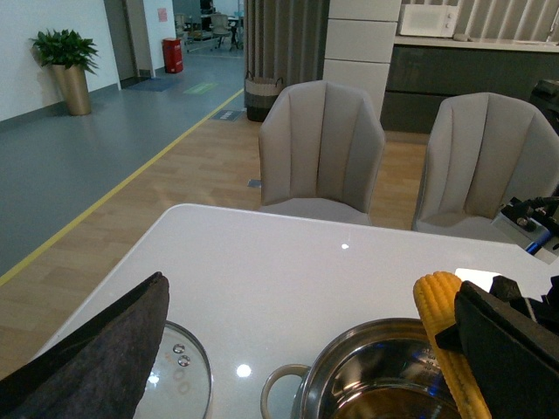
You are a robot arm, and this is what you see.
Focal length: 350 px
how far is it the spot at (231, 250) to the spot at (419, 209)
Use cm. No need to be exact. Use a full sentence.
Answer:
The distance separating the spot at (231, 250) and the spot at (419, 209) is roughly 91 centimetres.
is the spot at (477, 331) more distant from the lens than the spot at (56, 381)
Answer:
Yes.
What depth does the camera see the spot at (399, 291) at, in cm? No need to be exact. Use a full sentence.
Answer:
The distance between the camera and the spot at (399, 291) comes out to 63 centimetres.
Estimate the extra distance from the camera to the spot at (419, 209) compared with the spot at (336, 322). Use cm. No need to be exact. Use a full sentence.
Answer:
Along the depth axis, the spot at (419, 209) lies beyond the spot at (336, 322) by 79 centimetres.
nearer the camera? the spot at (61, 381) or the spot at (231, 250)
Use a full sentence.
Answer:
Of the spot at (61, 381) and the spot at (231, 250), the lower depth value goes to the spot at (61, 381).
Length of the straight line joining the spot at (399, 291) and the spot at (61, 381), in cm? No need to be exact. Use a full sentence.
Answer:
The actual distance between the spot at (399, 291) and the spot at (61, 381) is close to 63 centimetres.
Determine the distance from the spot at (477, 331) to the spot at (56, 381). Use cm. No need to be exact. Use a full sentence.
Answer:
A straight line from the spot at (477, 331) to the spot at (56, 381) would be 9 centimetres long.
